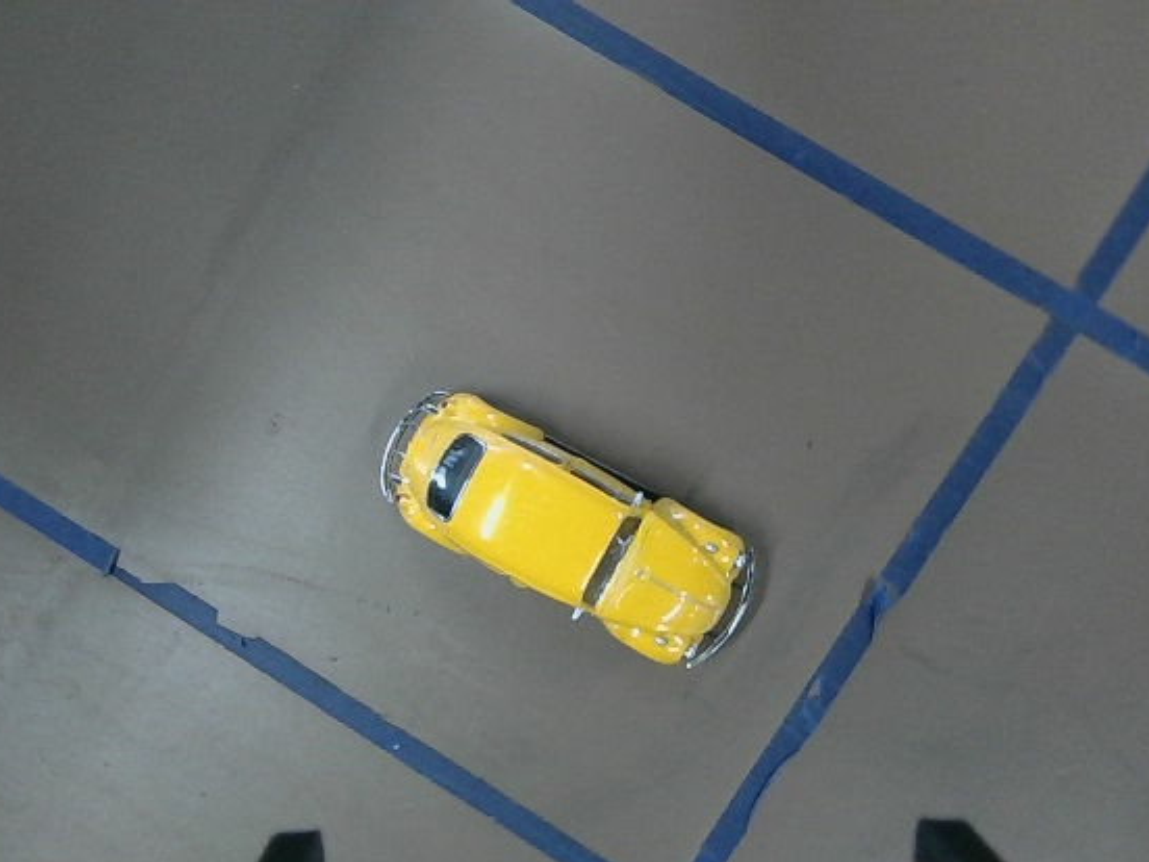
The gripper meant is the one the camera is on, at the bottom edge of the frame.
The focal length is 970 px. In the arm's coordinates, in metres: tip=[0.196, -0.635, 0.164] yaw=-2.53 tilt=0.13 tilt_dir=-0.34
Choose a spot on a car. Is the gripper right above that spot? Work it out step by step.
Car: pixel (569, 529)
Where the gripper would land: (619, 672)
Gap right in the image ~ -0.013 m
Gap up in the image ~ 0.049 m
Image right, in the arm's axes = (cos(yaw), sin(yaw)) = (cos(-2.53), sin(-2.53)) = (-0.819, -0.574)
Image up, in the arm's axes = (-sin(yaw), cos(yaw)) = (0.574, -0.819)
Move = gap right * image right + gap up * image up = -0.013 * (-0.819, -0.574) + 0.049 * (0.574, -0.819) = (0.039, -0.033) m
New position = tip + move = (0.196, -0.635) + (0.039, -0.033) = (0.235, -0.668) m
Distance to move = sqrt(0.039**2 + (-0.033)**2) = 0.051 m
Lined up (within 0.02 m)? 0.051 >= 0.02, so no
